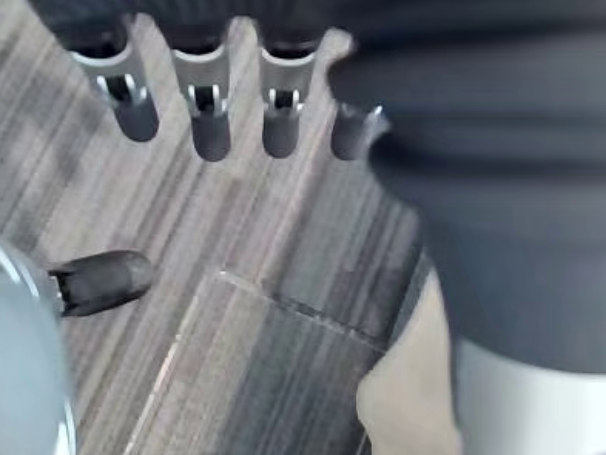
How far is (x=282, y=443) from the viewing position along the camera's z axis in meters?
0.584

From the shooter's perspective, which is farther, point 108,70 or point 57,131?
point 57,131

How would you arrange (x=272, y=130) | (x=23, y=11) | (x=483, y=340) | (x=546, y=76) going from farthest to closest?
(x=23, y=11) > (x=272, y=130) > (x=483, y=340) > (x=546, y=76)

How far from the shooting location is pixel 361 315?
24.72 inches

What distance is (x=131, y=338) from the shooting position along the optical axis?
1.675ft

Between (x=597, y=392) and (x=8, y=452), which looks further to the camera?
(x=8, y=452)

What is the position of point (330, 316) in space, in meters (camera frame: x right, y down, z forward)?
(0.034, 0.115, 0.609)

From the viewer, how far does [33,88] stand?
0.465 m

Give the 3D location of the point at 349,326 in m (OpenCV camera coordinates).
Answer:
(0.058, 0.128, 0.620)

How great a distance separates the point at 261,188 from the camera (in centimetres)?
57.0

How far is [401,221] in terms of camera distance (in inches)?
25.74

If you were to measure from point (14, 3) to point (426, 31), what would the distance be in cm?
55.3

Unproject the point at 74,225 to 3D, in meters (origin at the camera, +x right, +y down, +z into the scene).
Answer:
(-0.247, -0.001, 0.484)

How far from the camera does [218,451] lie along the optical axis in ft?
1.812

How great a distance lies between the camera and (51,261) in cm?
47.6

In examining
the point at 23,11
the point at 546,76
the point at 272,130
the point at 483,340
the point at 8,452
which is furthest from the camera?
the point at 23,11

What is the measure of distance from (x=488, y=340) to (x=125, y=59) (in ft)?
0.400

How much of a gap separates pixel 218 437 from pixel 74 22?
543mm

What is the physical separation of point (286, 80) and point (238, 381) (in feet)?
1.560

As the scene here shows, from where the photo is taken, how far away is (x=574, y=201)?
53 millimetres

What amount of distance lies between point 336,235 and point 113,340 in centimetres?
29.8

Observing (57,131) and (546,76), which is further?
(57,131)

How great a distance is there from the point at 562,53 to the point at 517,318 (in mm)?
33
